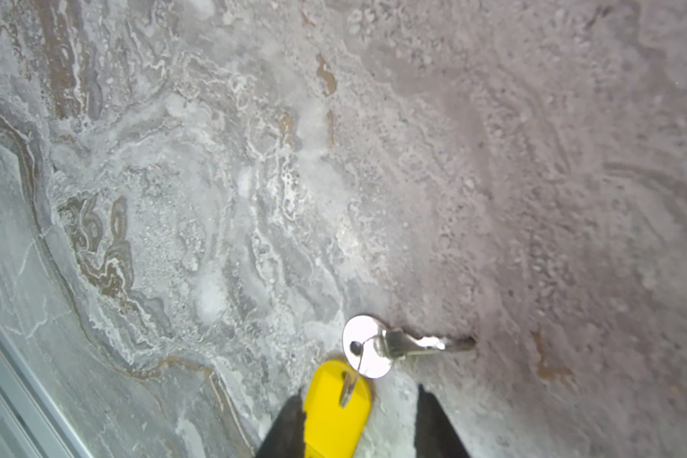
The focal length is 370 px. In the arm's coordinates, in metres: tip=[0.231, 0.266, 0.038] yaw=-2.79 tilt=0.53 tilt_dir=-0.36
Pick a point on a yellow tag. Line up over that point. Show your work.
Yellow tag: at (339, 391)
Spot straight below the gripper: (386, 362)
Error right in the picture ≈ -0.016 m
Error up in the picture ≈ -0.011 m
Picture right, in the arm's axes = (cos(yaw), sin(yaw)) = (cos(-2.79), sin(-2.79)) = (-0.939, -0.344)
Picture up, in the arm's axes = (-sin(yaw), cos(yaw)) = (0.344, -0.939)
Move = error right × picture right + error up × picture up = -0.016 × (-0.939, -0.344) + (-0.011) × (0.344, -0.939) = (0.011, 0.016) m
New position = tip + move = (0.231, 0.266) + (0.011, 0.016) = (0.242, 0.282) m
Distance to move = √(0.011² + 0.016²) = 0.019 m
Lined up before moving (within 0.02 m)? 0.019 < 0.02, so yes
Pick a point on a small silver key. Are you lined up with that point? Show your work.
Small silver key: at (375, 345)
Spot straight below the gripper: (386, 362)
Error right in the picture ≈ -0.004 m
Error up in the picture ≈ 0.005 m
Picture right, in the arm's axes = (cos(yaw), sin(yaw)) = (cos(-2.79), sin(-2.79)) = (-0.939, -0.344)
Picture up, in the arm's axes = (-sin(yaw), cos(yaw)) = (0.344, -0.939)
Move = error right × picture right + error up × picture up = -0.004 × (-0.939, -0.344) + 0.005 × (0.344, -0.939) = (0.005, -0.003) m
New position = tip + move = (0.231, 0.266) + (0.005, -0.003) = (0.236, 0.263) m
Distance to move = √(0.005² + (-0.003)²) = 0.006 m
Lined up (within 0.02 m)? 0.006 < 0.02, so yes
